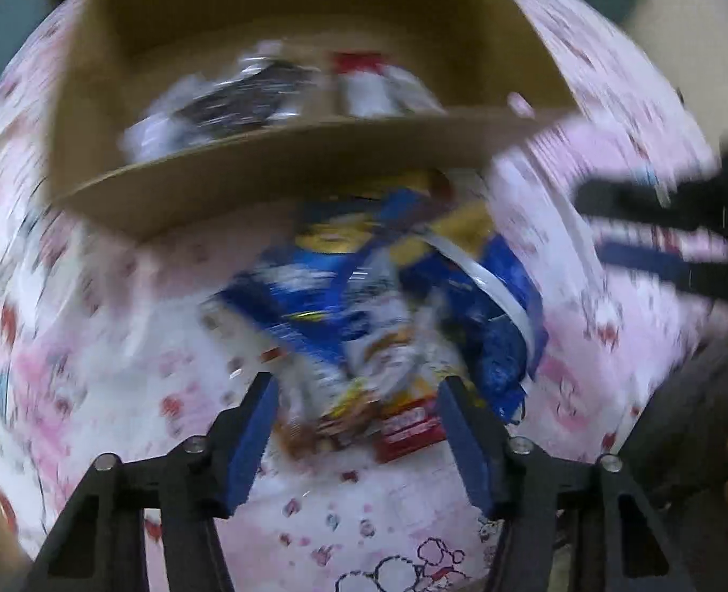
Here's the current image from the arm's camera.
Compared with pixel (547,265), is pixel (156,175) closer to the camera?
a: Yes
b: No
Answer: a
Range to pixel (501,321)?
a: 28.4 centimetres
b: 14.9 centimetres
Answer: b
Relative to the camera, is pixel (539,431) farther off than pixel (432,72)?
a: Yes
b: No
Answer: b
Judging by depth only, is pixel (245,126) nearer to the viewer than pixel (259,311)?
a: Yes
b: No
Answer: b
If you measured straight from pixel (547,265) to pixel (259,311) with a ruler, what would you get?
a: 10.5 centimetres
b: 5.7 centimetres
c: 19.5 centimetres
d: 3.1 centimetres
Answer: c
